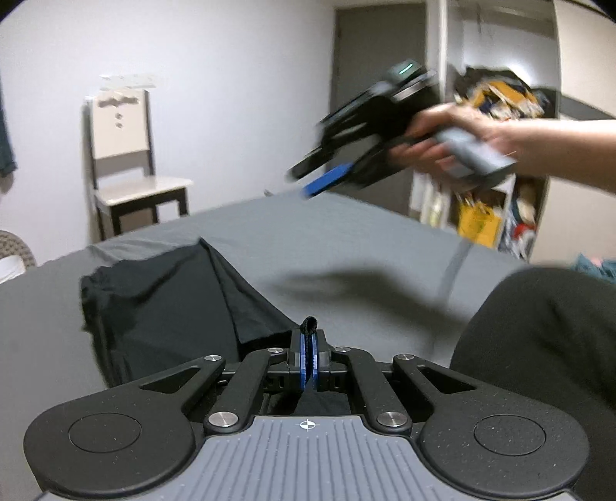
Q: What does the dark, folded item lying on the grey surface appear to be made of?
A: Fabric
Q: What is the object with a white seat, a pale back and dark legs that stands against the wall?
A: A chair
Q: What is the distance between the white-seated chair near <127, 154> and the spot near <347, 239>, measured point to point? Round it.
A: My estimate is 1.4 m.
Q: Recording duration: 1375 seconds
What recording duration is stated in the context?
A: The stated recording duration is 1375 seconds.
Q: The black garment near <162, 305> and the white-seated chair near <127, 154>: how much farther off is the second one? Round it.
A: Around 0.9 m deeper.
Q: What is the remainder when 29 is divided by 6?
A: Five
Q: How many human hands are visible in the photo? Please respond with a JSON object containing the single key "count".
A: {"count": 1}
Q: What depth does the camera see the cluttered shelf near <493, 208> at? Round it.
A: 2.2 m or so.
